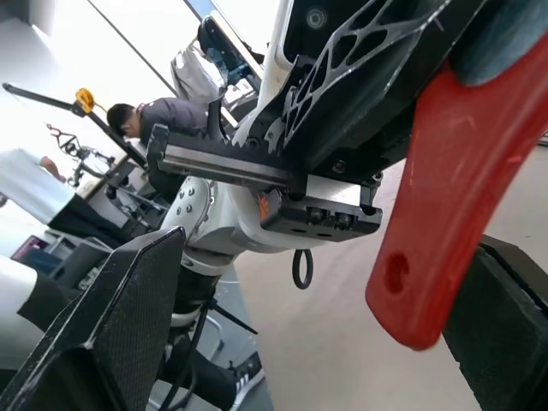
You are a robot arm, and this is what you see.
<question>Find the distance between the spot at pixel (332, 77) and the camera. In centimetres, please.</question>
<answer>about 7.5 cm</answer>
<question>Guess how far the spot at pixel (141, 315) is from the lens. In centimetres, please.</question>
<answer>about 7.0 cm</answer>
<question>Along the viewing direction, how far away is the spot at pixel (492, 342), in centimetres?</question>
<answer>about 6.7 cm</answer>
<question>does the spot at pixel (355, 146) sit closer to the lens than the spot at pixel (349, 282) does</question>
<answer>yes</answer>
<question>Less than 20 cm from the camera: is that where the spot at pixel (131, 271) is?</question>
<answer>yes</answer>
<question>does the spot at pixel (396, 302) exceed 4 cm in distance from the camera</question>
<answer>yes</answer>
